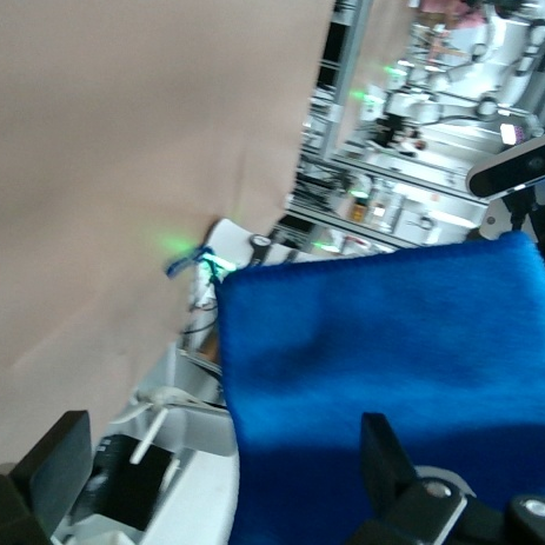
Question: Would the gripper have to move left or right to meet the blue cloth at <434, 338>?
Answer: right

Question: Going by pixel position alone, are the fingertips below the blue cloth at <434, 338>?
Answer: yes

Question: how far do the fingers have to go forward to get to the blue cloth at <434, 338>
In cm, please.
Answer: 1.2 centimeters

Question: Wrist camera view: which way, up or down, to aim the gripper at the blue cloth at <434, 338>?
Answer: up

